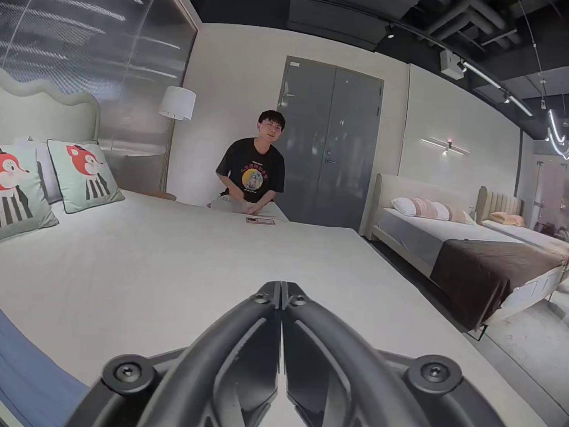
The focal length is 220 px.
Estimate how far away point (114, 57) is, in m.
1.218
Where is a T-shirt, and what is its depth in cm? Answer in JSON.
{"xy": [255, 172], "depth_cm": 162.8}
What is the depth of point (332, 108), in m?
2.803
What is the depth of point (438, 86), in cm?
282.2
